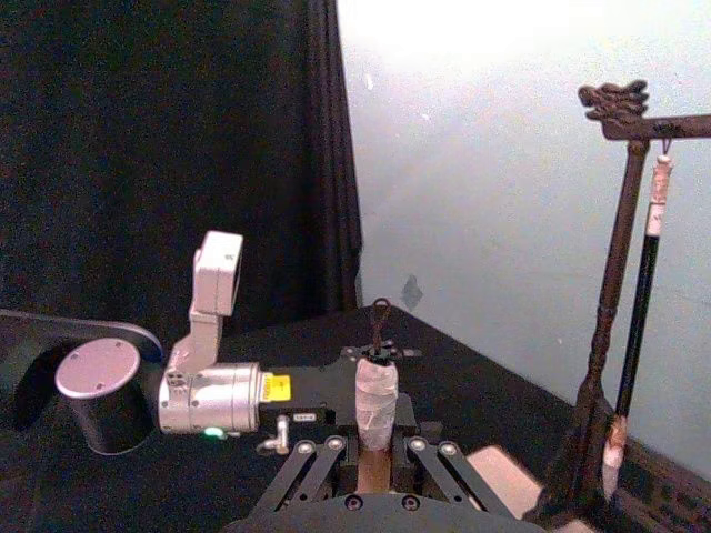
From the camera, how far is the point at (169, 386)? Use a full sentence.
Measured from the camera, the point at (169, 386) is 33.3 cm away.
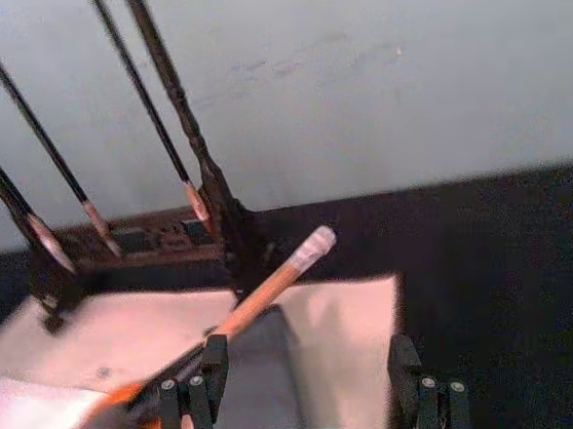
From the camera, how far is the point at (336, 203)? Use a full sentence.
Measured from the camera, the point at (336, 203) is 50.2 cm away.
